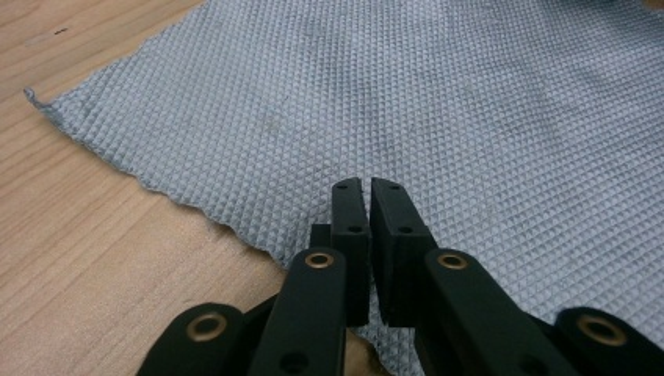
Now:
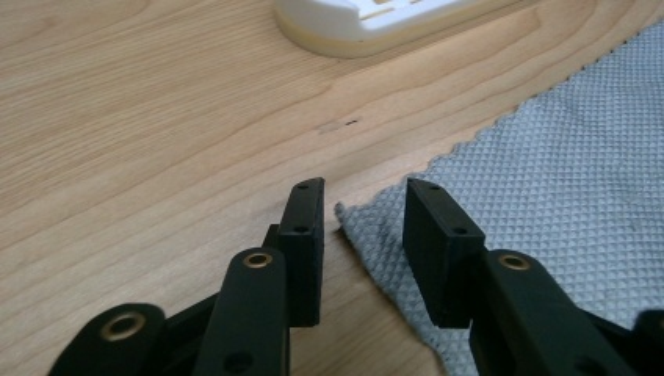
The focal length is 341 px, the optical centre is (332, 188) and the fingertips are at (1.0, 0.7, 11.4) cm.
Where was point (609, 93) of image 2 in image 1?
out of view
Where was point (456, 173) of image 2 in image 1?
[160, 47]
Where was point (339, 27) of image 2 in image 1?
out of view
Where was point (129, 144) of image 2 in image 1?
out of view
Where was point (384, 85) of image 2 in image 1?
out of view
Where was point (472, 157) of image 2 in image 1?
[178, 33]
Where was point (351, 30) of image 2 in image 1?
out of view
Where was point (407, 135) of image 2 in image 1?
[118, 30]
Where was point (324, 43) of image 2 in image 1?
out of view
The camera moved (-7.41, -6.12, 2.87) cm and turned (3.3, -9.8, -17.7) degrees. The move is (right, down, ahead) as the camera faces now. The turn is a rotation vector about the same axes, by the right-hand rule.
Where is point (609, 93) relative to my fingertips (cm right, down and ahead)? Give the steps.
In image 1: out of view, so can't triangulate
Estimated depth: about 15.7 cm
Right of the camera = (x - centre x) * depth / focal length = (609 - 332) * 15.7 / 341 = 12.8 cm
Down from the camera = (y - centre y) * depth / focal length = (93 - 188) * 15.7 / 341 = -4.4 cm
Offset = (right, down, depth) - fingertips = (12.8, -4.4, 15.7) - (1.0, 0.7, 11.4) = (11.8, -5.1, 4.3) cm
Is that point where the fingertips would close? no
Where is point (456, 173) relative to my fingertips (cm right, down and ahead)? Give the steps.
In image 1: (160, 47)
Lens distortion: small
Without the rotation = (160, 47) rotated by (-3.3, 9.8, 17.7) degrees = (273, 43)
Disparity in x = 273 - 456 = -183 px
Pixels from centre = 273 - 332 = -59 px
Depth = (focal length * move right - pixels from centre * move ahead) / disparity = (341 * (-7.41) - (-59) * 2.87) / (-183) = (-2526.81 - (-169.33)) / (-183) = -2357.48 / (-183) = 12.9 cm
Right of the camera = (x - centre x) * depth / focal length = (456 - 332) * 12.9 / 341 = 4.7 cm
Down from the camera = (y - centre y) * depth / focal length = (173 - 188) * 12.9 / 341 = -0.6 cm
Offset = (right, down, depth) - fingertips = (4.7, -0.6, 12.9) - (1.0, 0.7, 11.4) = (3.7, -1.3, 1.5) cm
Is that point where the fingertips would close? no
